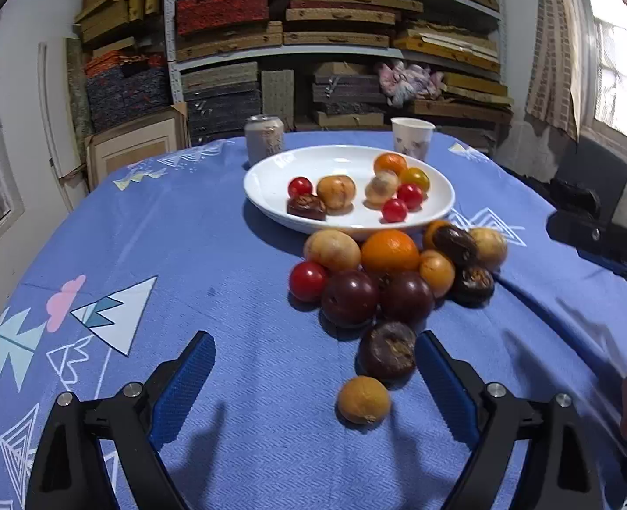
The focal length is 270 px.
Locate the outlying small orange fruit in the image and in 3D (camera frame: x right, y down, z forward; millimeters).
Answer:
(364, 400), at (26, 73, 121)

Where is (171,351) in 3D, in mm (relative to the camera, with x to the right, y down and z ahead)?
(-103, 69, 167)

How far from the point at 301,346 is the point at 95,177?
5.141 ft

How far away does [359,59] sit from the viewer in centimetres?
116.9

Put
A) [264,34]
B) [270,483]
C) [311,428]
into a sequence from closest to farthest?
[270,483] < [311,428] < [264,34]

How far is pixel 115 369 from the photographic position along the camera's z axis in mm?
149

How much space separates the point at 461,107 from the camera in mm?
1143

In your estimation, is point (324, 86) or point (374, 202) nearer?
point (374, 202)

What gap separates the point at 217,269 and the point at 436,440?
0.220 metres

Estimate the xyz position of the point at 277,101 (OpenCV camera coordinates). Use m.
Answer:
(-0.186, -0.788, 1.212)

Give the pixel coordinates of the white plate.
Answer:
[270,197]

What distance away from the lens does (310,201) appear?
268 millimetres

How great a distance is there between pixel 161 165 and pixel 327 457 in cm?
59.5

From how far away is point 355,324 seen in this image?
0.169 meters

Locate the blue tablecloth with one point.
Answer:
(230, 324)

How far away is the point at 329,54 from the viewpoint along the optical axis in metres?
1.129

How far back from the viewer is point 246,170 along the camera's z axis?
17.16 inches

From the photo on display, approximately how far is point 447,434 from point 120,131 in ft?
5.277

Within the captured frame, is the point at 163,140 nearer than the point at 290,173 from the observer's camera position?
No

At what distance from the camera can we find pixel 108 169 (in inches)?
42.43
